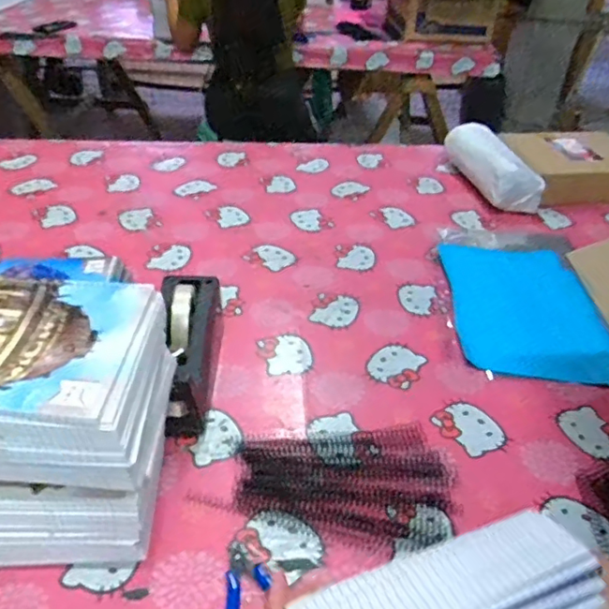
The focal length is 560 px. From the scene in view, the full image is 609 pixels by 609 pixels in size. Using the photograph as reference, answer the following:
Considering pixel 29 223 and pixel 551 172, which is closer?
pixel 29 223

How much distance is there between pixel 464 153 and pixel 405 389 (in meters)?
0.64

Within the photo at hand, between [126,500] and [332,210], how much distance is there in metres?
0.73

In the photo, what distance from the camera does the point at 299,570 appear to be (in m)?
0.55

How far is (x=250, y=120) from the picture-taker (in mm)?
1976

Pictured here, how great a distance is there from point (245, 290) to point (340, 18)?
2.09 m

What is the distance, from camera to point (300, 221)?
105.4cm

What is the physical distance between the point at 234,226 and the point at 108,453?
0.67 meters

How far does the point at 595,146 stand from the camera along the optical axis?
1223mm

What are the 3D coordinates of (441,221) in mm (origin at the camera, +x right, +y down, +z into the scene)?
(263, -159, 1075)

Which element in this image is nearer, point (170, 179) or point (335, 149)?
point (170, 179)

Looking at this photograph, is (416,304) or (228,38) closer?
(416,304)

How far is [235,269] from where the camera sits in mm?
934

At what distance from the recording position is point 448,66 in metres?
2.04

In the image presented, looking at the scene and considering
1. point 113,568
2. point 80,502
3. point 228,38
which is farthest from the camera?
point 228,38

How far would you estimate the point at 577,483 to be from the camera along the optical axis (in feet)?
2.08

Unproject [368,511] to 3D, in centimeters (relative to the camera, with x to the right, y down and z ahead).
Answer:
(6.8, 22.0, 59.8)

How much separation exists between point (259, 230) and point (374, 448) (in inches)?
19.98

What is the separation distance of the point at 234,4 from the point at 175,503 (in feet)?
5.37

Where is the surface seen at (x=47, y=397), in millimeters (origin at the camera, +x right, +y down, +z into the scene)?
(-187, 68, 408)

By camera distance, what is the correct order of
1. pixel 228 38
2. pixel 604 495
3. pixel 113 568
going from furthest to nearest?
pixel 228 38
pixel 604 495
pixel 113 568

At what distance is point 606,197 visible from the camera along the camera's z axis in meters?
1.12

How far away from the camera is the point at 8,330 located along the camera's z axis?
18.04 inches
